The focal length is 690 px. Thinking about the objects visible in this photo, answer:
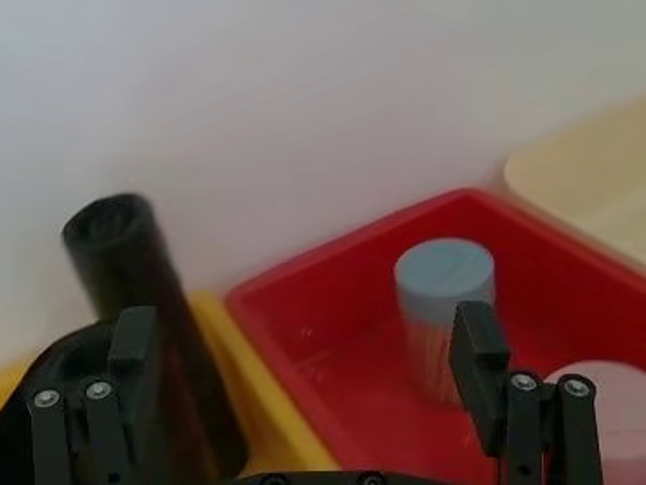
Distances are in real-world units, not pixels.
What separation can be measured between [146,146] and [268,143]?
70 millimetres

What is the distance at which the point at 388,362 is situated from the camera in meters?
0.429

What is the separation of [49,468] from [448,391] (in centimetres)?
27.8

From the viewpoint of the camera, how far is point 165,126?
0.353m

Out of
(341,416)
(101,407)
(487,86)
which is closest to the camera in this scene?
(101,407)

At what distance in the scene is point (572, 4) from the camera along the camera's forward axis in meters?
0.457

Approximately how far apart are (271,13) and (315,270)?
0.150 m

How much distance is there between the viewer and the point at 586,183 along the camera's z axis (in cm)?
51.3

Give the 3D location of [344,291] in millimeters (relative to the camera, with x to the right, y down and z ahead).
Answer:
(13, 31, 433)

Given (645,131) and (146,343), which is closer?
(146,343)

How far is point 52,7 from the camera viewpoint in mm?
308

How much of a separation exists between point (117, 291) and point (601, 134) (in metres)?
0.378

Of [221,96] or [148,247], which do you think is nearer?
[148,247]

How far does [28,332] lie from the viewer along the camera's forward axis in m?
0.358

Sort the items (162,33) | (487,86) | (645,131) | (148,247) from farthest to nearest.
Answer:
1. (645,131)
2. (487,86)
3. (162,33)
4. (148,247)

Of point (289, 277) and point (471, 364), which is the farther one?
point (289, 277)

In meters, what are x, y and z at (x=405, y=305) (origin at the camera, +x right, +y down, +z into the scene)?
(0.043, 0.033, 0.363)

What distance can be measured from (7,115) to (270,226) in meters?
0.157

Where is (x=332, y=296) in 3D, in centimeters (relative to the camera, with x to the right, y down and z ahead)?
(0.6, 3.4, 43.0)

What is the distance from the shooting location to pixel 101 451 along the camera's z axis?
5.48 inches

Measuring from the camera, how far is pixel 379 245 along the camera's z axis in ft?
1.422

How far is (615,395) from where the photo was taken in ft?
0.880

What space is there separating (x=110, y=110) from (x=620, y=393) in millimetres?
263
